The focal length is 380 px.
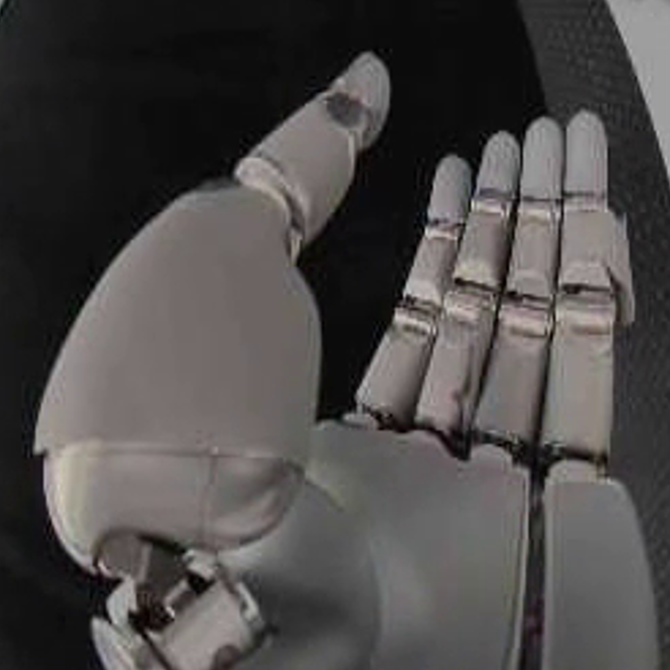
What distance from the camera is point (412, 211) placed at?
2.032 ft

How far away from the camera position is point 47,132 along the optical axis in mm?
776

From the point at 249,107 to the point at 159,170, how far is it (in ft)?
0.74

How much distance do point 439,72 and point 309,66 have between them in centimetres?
27.4

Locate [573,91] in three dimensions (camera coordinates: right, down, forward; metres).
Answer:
(0.206, -0.153, 0.243)

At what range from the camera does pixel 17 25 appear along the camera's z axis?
883mm

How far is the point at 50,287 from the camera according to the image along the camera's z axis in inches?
28.28

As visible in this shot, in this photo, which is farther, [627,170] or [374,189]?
[374,189]

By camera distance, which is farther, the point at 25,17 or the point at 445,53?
the point at 25,17

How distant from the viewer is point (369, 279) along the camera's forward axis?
2.033 ft

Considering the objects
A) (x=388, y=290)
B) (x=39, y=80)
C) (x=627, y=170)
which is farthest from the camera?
(x=39, y=80)

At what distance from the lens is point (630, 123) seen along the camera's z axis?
0.18 metres

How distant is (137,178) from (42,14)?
905 mm

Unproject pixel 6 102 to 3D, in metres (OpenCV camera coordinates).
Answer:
(-1.114, -0.536, 0.829)

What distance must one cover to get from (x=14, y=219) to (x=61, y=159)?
0.656 feet

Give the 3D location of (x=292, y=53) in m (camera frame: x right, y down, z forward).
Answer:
(-0.093, -0.475, 0.682)

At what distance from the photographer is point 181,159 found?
0.70 meters

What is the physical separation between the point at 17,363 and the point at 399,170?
94.1 centimetres

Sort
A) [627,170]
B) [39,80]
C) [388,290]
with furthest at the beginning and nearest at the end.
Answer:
[39,80]
[388,290]
[627,170]

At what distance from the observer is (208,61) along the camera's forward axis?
713mm

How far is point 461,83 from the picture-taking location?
62.6cm

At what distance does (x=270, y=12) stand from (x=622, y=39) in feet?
2.57
